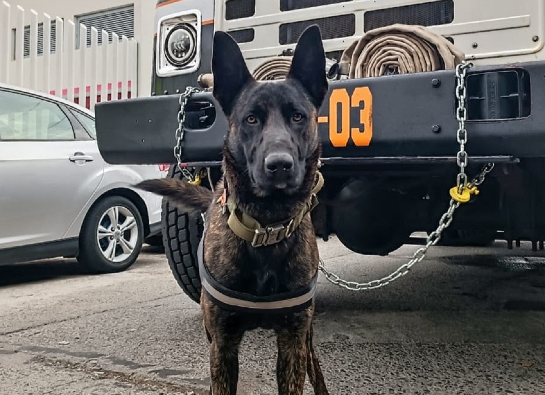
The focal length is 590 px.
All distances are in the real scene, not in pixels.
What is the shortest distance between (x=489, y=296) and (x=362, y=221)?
1534mm

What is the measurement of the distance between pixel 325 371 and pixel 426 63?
1370 millimetres

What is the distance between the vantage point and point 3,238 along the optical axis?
14.8 ft

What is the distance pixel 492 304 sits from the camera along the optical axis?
3861 millimetres

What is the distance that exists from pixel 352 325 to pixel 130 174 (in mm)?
3009

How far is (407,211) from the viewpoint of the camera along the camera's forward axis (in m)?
3.13

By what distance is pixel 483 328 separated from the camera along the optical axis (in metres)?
3.21

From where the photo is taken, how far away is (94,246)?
204 inches

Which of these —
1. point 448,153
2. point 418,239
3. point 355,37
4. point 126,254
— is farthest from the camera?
point 126,254

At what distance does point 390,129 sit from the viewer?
7.55 ft

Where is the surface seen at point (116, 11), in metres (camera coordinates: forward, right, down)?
(10.83, -2.87, -3.42)

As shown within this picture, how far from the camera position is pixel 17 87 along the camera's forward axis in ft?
15.9

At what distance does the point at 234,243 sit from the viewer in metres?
2.03

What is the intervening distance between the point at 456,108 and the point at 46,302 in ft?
10.3

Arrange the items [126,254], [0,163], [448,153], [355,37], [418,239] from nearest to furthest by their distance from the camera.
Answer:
1. [448,153]
2. [355,37]
3. [418,239]
4. [0,163]
5. [126,254]

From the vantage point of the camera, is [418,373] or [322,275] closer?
[418,373]

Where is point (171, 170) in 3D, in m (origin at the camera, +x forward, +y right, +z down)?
(3.29, -0.56, -0.15)

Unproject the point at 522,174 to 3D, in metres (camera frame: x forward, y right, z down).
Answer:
(2.46, 1.04, -0.10)

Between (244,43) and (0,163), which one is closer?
(244,43)

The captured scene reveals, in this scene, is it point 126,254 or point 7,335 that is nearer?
point 7,335

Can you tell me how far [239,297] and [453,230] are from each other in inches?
73.9

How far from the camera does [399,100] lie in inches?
89.7

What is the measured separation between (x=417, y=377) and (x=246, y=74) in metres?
1.40
